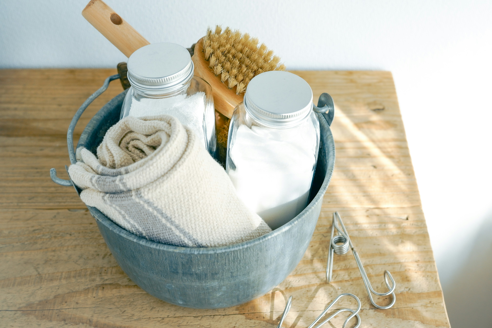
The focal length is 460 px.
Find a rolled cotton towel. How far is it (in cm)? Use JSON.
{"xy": [163, 186], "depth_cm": 35.4}
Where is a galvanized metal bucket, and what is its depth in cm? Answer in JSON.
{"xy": [206, 264], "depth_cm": 38.9}
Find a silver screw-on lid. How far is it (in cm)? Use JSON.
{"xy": [278, 99], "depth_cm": 40.3}
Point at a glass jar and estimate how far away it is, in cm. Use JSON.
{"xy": [274, 146], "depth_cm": 42.5}
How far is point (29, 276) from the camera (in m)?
0.51
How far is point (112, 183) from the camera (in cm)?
35.4
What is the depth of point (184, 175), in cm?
36.0
